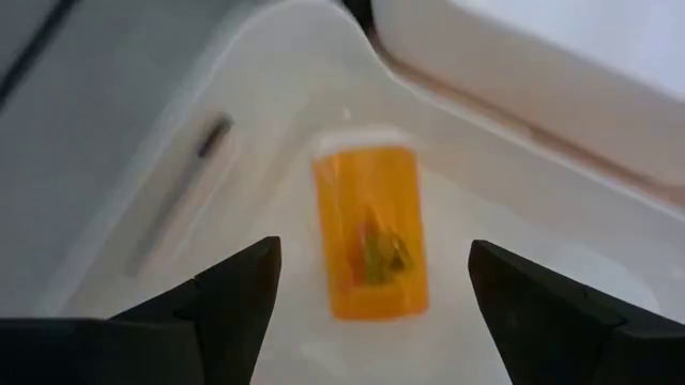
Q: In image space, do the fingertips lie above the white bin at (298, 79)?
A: No.
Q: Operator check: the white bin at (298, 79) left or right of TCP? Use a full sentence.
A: Compared with the jaws, the white bin at (298, 79) is off to the left.
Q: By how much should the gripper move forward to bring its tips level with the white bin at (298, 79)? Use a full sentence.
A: In the gripper's forward direction, the gap from the tips to the white bin at (298, 79) measures 86 mm.
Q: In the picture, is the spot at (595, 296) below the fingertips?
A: Yes.
